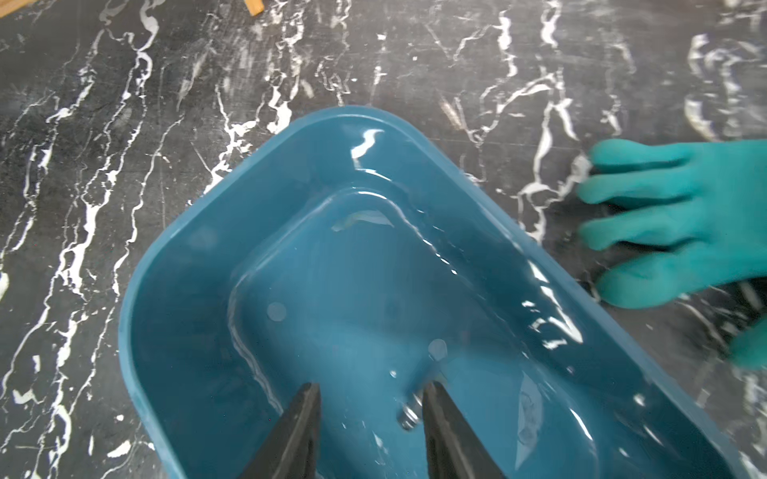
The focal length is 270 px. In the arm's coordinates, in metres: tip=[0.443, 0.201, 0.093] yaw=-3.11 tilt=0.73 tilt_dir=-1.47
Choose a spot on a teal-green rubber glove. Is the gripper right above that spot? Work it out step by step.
Teal-green rubber glove: pixel (671, 224)
Spot straight below the gripper: (381, 363)
Error right in the picture: about 0.167 m
Error up in the picture: about 0.075 m
Picture right, in the arm's axes = (cos(yaw), sin(yaw)) = (cos(-3.11), sin(-3.11)) = (-1.000, -0.032)
Picture up, in the arm's axes = (-sin(yaw), cos(yaw)) = (0.032, -1.000)
Move = error right * picture right + error up * picture up = 0.167 * (-1.000, -0.032) + 0.075 * (0.032, -1.000) = (-0.165, -0.080) m
Target = tip + move = (0.443, 0.201) + (-0.165, -0.080) = (0.278, 0.121) m
Length of the move = sqrt((-0.165)^2 + (-0.080)^2) = 0.183 m
Lined up (within 0.02 m)? 0.183 >= 0.02, so no
